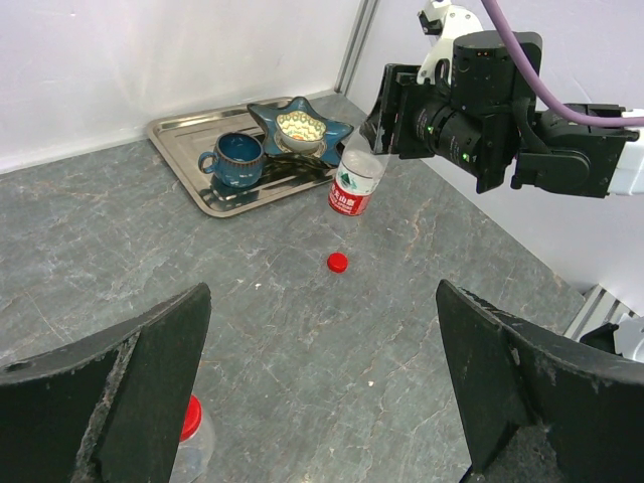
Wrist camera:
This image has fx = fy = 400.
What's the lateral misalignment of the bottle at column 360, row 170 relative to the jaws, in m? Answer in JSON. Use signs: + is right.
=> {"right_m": 0.050}
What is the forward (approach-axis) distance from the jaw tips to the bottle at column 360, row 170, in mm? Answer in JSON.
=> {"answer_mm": 363}
